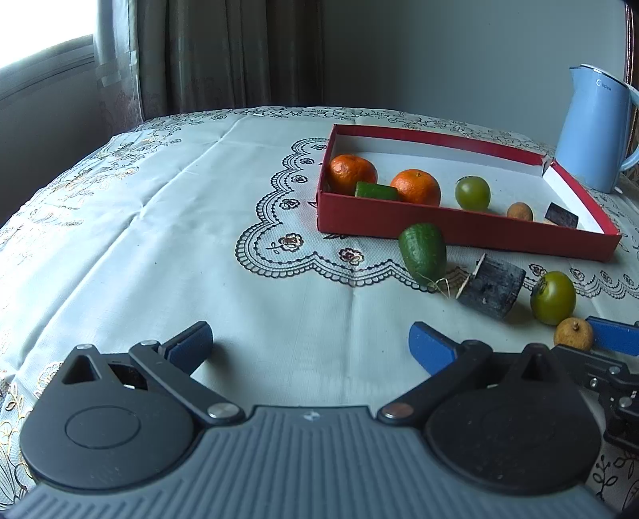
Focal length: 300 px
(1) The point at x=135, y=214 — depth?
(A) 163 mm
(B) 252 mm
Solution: B
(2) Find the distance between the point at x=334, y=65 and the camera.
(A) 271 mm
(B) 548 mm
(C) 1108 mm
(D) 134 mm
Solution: C
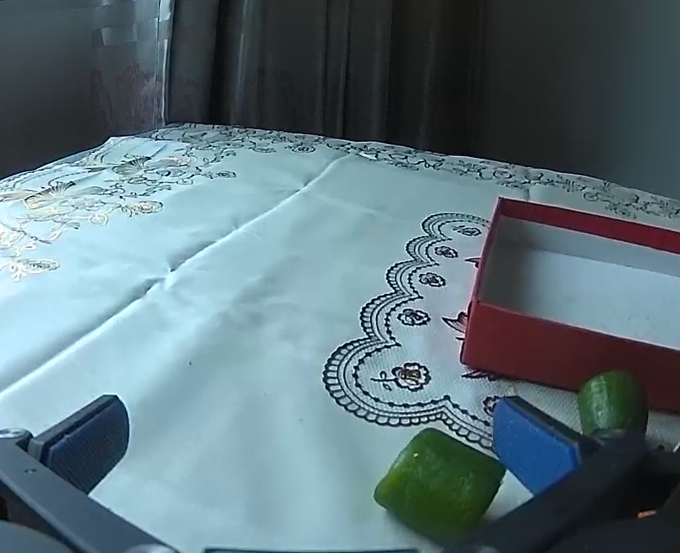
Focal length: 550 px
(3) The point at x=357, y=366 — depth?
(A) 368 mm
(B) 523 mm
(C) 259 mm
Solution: C
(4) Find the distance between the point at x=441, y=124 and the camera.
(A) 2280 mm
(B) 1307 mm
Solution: B
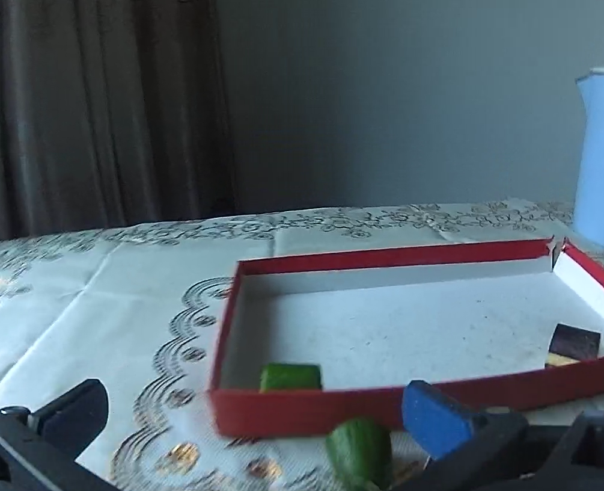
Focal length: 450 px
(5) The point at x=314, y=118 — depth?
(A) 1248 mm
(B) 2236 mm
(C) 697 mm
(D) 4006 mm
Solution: A
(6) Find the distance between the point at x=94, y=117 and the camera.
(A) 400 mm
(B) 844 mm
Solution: B
